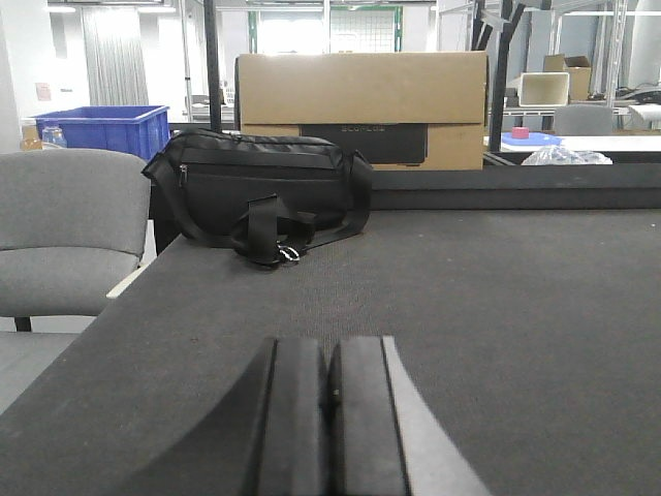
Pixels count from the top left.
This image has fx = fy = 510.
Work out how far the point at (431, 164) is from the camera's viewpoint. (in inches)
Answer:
It's about 37.0 inches away.
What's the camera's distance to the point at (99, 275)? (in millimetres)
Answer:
Approximately 1133 millimetres.
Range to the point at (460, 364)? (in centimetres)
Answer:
44.0 centimetres, roughly.
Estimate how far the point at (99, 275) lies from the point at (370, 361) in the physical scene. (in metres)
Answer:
Looks like 1.150 metres.
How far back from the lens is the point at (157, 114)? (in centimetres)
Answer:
161.2 centimetres, roughly.
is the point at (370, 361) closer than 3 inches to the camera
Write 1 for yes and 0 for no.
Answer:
0
